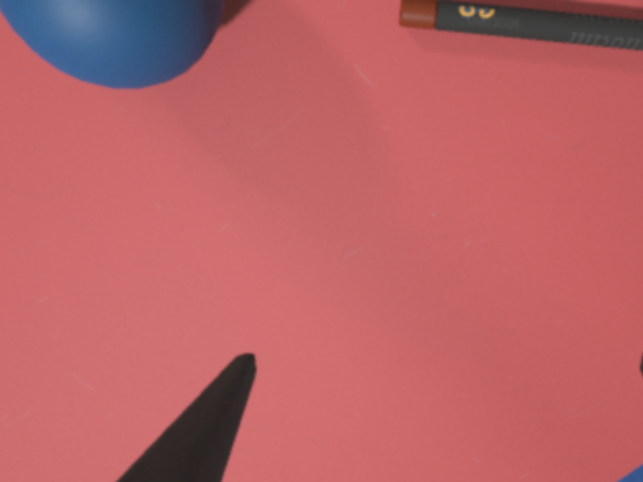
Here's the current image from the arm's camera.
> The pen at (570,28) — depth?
18.5 centimeters
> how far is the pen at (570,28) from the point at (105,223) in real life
20.7 centimeters
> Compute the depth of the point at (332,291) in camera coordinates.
24.8 centimeters
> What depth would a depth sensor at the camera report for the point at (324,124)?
22.0 centimeters
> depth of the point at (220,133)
22.6 centimeters
